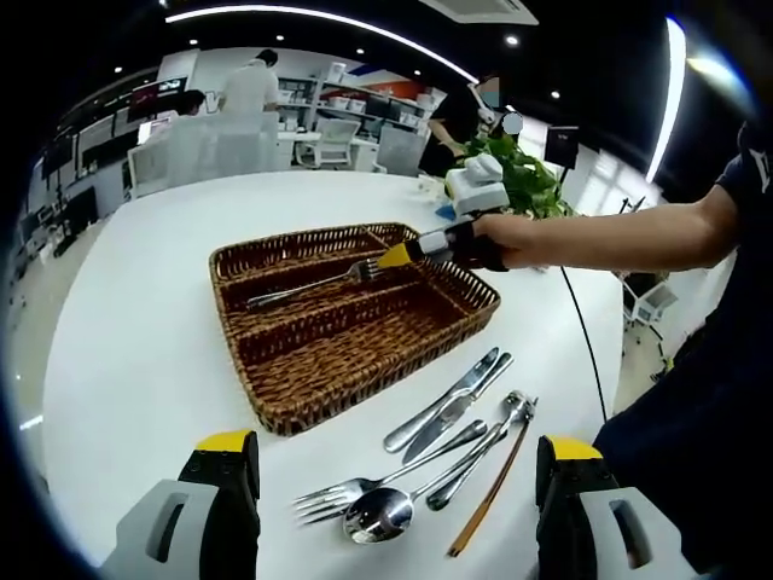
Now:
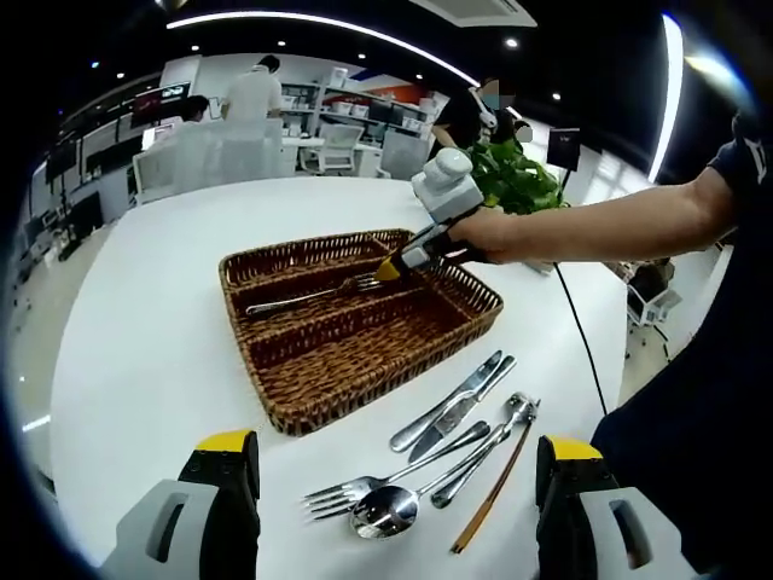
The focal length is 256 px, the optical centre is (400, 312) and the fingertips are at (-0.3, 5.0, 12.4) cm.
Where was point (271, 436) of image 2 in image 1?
[261, 436]
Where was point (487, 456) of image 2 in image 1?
[484, 456]
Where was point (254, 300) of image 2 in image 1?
[244, 294]
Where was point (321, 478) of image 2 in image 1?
[313, 479]
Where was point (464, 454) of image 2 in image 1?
[460, 455]
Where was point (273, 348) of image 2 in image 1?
[263, 344]
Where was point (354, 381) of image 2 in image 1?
[346, 378]
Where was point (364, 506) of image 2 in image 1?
[356, 512]
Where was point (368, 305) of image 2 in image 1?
[362, 299]
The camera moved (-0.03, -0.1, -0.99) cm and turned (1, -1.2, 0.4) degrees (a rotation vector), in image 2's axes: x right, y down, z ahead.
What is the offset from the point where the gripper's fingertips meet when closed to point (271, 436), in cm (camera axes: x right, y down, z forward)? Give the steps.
Same point in image 1: (261, 436)
Lens distortion: too large to triangulate
Estimated depth ~ 18.8 cm
Right of the camera ~ -11.6 cm
Down from the camera ~ 11.2 cm
Offset = (right, down, depth) - fingertips = (-11.6, 11.2, 18.8) - (-0.3, 5.0, 12.4) = (-11.3, 6.2, 6.4) cm
If I closed now, would that point be between the fingertips? no
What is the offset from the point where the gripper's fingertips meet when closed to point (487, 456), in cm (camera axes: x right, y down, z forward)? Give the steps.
Same point in image 1: (484, 456)
Lens distortion: too large to triangulate
Estimated depth ~ 22.6 cm
Right of the camera ~ 9.1 cm
Down from the camera ~ 15.1 cm
Offset = (right, down, depth) - fingertips = (9.1, 15.1, 22.6) - (-0.3, 5.0, 12.4) = (9.4, 10.1, 10.2) cm
If I closed now, would that point be between the fingertips? no
